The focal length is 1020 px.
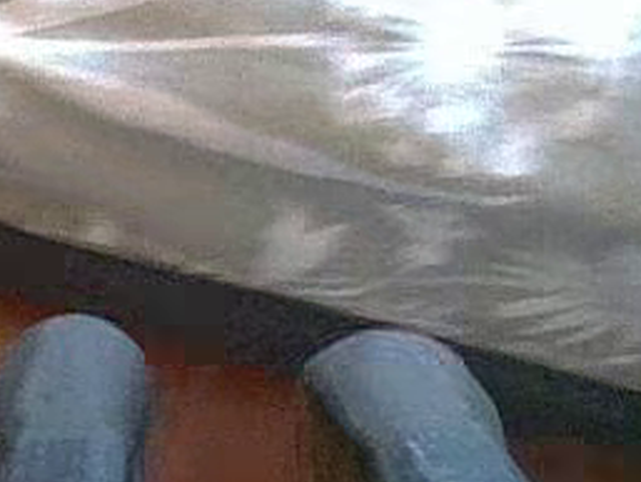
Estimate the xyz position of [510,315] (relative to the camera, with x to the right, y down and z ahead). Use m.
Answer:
(0.066, 0.027, 0.374)

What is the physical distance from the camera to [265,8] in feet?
0.974

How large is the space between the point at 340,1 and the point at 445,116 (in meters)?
0.044

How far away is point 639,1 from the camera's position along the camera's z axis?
0.980ft

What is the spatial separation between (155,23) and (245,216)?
7.1 centimetres

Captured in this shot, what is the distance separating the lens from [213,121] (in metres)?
0.308

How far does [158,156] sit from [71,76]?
0.120ft

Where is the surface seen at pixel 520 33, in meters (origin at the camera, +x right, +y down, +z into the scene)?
(0.054, -0.057, 0.298)

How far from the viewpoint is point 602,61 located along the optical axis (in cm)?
29.8

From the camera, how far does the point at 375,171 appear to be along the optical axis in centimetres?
31.0

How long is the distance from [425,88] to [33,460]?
0.796 ft

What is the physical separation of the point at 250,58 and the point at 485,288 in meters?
0.116

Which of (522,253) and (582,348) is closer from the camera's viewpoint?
(522,253)

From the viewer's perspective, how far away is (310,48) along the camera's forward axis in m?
0.299

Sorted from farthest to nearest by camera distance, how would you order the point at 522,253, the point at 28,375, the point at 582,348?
1. the point at 582,348
2. the point at 522,253
3. the point at 28,375

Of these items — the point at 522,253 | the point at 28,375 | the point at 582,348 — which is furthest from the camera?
the point at 582,348

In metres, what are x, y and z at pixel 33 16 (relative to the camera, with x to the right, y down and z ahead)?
(-0.087, -0.068, 0.299)

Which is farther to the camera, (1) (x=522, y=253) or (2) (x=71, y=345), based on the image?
(1) (x=522, y=253)

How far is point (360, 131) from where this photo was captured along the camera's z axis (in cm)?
30.5

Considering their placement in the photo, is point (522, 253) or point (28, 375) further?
point (522, 253)

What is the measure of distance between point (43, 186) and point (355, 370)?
261mm

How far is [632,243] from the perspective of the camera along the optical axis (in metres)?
0.313

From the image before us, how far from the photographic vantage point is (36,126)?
312mm
